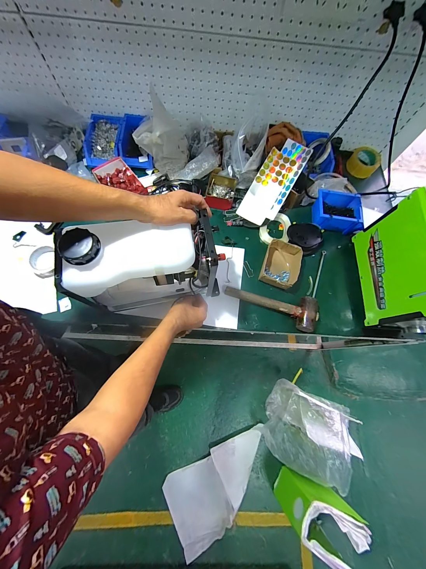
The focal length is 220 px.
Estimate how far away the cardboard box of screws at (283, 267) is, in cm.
69.5
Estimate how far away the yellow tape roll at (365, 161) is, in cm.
87.1
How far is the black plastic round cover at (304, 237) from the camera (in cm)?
73.5
